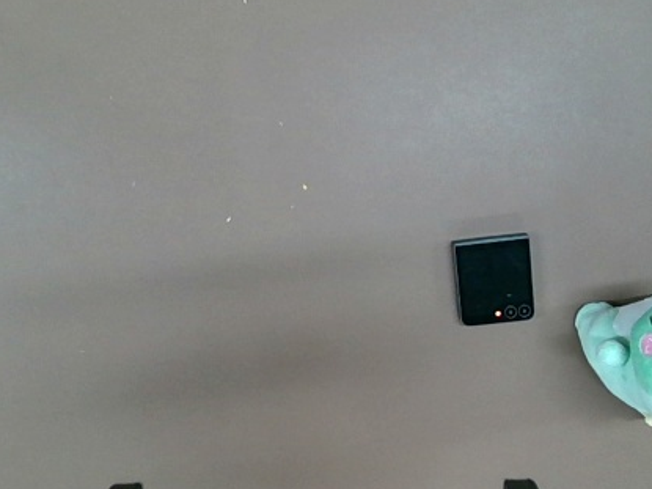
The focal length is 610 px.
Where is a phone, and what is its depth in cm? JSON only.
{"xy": [492, 264], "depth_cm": 58.5}
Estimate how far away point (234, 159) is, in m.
0.587
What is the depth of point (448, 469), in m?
0.633
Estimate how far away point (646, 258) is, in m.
0.587
